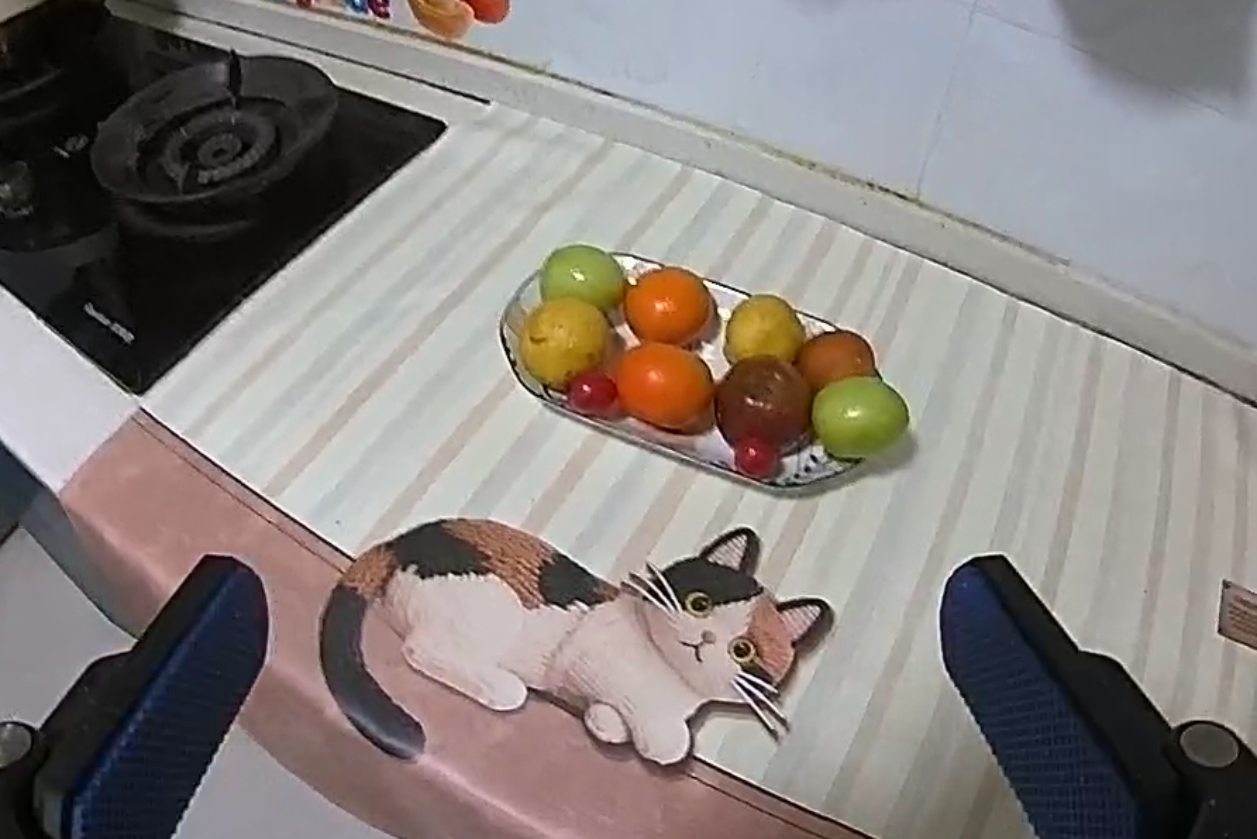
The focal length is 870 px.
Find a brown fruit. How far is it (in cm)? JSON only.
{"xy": [761, 402], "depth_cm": 53.6}
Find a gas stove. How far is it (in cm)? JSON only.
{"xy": [135, 230], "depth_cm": 71.2}
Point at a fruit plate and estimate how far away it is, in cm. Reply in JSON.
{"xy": [808, 466], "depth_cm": 55.9}
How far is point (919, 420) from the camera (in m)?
0.605
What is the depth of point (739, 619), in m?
0.495
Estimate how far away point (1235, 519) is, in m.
0.537
